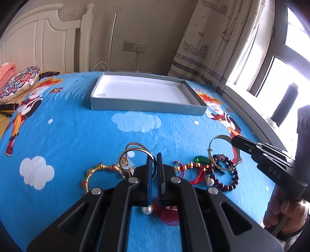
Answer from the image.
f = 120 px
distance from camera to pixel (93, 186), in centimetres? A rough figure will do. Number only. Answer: 13
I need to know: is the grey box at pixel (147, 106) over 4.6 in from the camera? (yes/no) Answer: Yes
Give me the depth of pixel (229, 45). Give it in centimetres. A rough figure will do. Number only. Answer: 38
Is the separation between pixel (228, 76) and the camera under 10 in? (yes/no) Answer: No
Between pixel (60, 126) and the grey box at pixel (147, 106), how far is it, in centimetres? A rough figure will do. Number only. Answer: 19
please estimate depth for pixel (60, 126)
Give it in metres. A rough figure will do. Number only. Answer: 0.18
